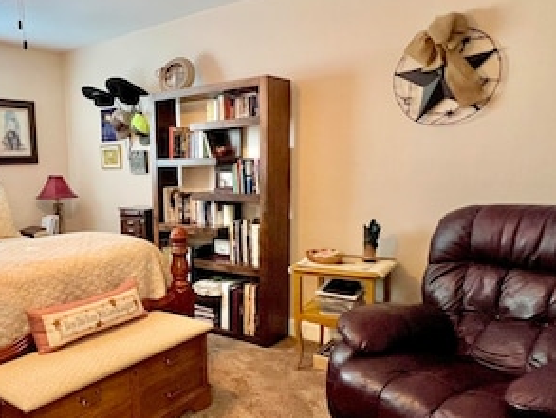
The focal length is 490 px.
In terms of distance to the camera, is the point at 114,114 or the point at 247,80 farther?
the point at 114,114

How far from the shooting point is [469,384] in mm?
2046

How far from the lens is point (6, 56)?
408 cm

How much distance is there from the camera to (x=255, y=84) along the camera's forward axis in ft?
10.8

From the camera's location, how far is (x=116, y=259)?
254 centimetres

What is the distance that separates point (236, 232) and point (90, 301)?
56.3 inches

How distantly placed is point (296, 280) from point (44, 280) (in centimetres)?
156

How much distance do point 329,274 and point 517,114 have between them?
4.11ft

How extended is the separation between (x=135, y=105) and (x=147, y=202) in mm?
856

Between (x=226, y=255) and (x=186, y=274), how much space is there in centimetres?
75

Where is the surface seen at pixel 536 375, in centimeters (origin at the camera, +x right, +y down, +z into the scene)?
(79, 55, 182)

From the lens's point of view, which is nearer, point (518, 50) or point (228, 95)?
point (518, 50)

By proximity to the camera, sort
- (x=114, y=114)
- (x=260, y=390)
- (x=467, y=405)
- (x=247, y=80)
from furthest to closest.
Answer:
(x=114, y=114) → (x=247, y=80) → (x=260, y=390) → (x=467, y=405)

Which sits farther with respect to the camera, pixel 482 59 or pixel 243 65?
pixel 243 65

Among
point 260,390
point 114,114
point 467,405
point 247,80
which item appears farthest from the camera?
point 114,114

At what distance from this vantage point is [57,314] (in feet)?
6.60

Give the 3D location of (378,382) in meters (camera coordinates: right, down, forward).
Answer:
(0.35, 0.67, 2.00)

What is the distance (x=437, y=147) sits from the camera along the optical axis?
313 cm

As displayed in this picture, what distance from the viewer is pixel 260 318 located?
3.37 m

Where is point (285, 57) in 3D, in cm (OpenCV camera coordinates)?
(0, -102, 351)

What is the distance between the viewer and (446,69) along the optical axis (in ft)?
9.74

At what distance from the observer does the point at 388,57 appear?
3.21 metres

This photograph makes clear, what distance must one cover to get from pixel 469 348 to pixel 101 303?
5.51ft
